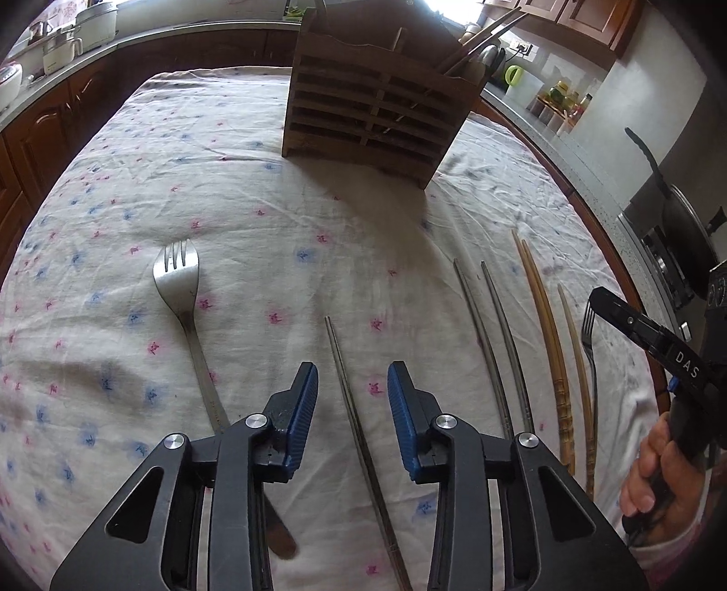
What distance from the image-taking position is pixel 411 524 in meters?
0.105

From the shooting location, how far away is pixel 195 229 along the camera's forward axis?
0.159 metres

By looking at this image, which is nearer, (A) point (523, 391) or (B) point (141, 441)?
(B) point (141, 441)

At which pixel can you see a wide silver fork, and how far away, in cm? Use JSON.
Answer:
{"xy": [182, 291], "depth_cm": 12.6}

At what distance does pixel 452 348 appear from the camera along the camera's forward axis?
16.4cm

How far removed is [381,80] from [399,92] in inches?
0.65

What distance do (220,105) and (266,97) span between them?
65 mm

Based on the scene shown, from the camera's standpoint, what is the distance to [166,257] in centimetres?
13.7

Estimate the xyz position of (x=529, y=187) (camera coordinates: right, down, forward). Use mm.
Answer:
(289, -178, 357)

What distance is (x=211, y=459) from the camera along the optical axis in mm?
64

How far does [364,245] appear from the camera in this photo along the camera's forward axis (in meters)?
0.187

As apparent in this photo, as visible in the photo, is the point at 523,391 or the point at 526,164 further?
the point at 526,164

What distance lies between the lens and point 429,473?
0.216 ft

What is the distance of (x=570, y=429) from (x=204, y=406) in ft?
0.828

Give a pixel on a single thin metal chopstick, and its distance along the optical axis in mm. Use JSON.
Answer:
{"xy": [359, 437], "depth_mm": 125}

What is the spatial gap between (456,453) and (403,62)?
0.749 feet

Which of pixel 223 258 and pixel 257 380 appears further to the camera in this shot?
pixel 223 258

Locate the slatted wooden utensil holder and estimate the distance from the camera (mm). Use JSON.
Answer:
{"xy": [377, 109], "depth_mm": 185}

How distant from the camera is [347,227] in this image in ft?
0.630

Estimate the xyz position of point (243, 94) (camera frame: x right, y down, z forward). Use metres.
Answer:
(-0.142, -0.273, 0.283)
